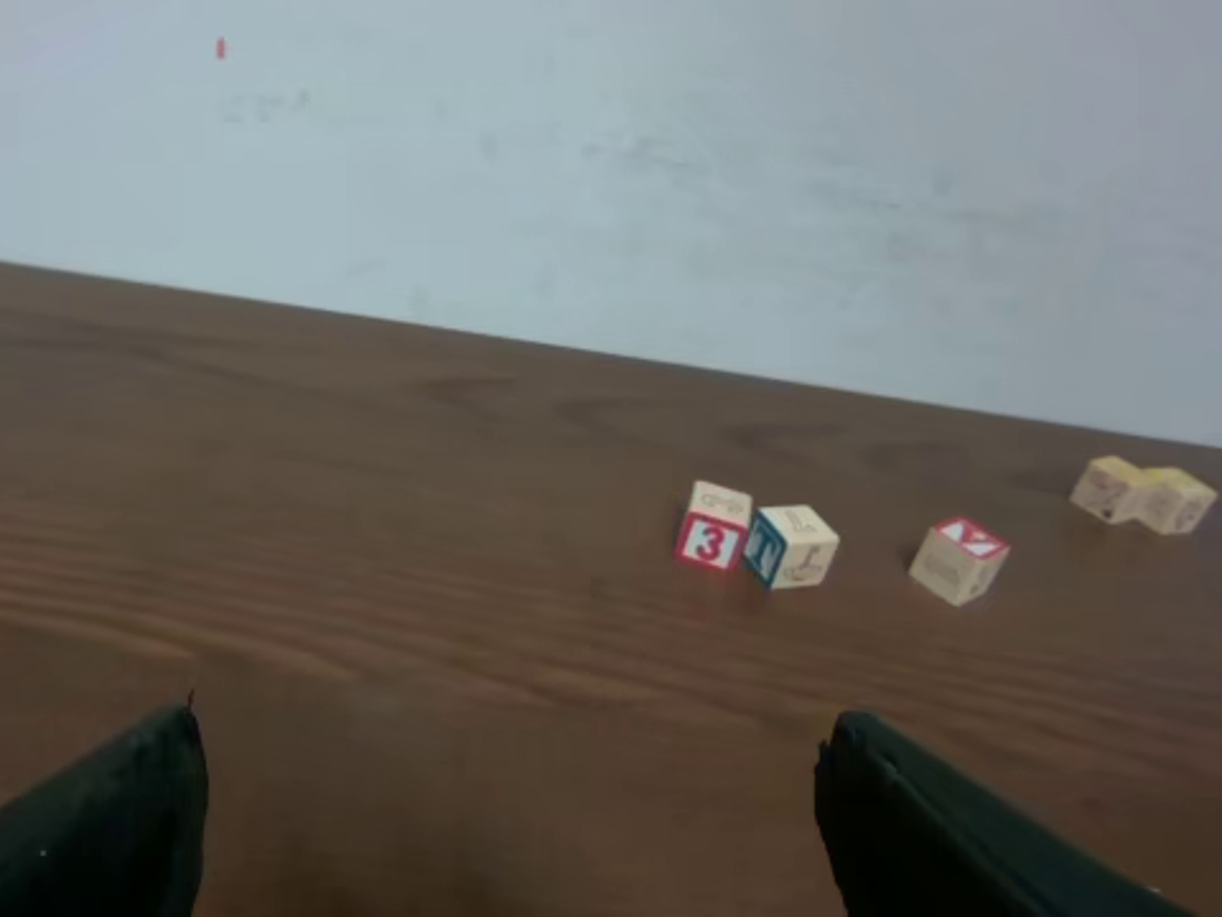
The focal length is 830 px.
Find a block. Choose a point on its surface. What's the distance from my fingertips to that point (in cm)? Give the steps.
Where the fingertips would meet: at (507, 753), depth: about 9.5 cm
Block: at (790, 543), depth: about 38.9 cm
Ahead = object depth - fingertip depth = 38.9 - 9.5 = 29.4 cm
Right of the fingertips: about 13.0 cm
Down from the fingertips: about 0.5 cm
Straight-line distance = sqrt(ahead^2 + right^2 + down^2) = sqrt(29.4^2 + 13.0^2 + 0.5^2) = 32.1 cm
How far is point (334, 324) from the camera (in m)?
0.590
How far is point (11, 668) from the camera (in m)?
0.296
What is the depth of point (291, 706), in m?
0.301
